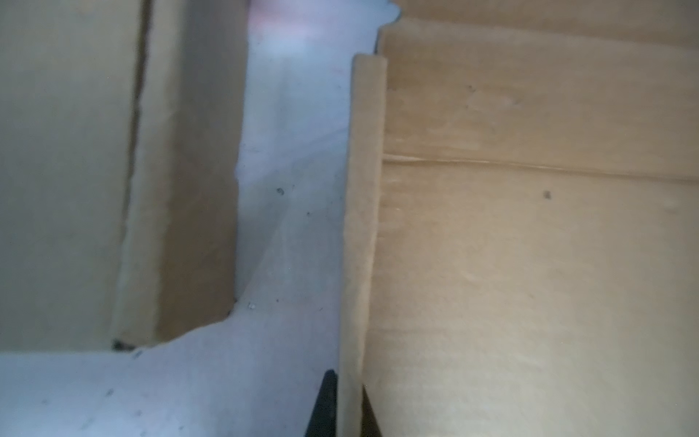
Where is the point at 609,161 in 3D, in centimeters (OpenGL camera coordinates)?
(13.0, 3.5, -11.8)

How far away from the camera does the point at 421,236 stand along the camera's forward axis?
11.2cm

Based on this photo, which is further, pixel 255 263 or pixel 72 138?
pixel 255 263

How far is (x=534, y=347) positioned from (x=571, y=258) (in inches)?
1.70

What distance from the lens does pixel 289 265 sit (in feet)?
0.35

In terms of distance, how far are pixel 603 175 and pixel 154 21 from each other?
0.603 feet

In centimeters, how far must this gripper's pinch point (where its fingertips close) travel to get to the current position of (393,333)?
3.0

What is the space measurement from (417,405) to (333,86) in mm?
138

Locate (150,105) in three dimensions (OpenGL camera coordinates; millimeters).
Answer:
(-44, 29, -57)

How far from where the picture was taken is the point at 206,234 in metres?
0.08

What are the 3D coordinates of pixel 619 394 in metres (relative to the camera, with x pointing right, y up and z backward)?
(0.127, -0.065, -0.110)

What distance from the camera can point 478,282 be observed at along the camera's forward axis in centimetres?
11.3

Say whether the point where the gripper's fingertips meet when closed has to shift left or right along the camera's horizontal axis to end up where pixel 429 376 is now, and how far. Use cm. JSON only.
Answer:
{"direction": "right", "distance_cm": 4.0}

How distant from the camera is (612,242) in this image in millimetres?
117

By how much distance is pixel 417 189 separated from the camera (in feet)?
0.37

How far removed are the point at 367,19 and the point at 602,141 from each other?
0.13m

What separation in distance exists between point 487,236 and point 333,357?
0.09 m

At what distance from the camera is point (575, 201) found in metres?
0.12

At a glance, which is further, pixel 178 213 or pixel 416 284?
pixel 416 284

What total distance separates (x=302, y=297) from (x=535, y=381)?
11.0 cm

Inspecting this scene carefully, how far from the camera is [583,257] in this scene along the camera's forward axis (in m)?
0.12

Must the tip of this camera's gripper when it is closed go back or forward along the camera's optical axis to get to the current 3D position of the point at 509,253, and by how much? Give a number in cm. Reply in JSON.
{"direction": "forward", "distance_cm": 2.1}

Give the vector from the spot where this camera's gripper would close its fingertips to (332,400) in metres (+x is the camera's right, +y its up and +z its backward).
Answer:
(-0.001, 0.004, 0.018)

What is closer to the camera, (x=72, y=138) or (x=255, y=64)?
(x=72, y=138)

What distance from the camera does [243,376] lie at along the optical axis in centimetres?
10.3
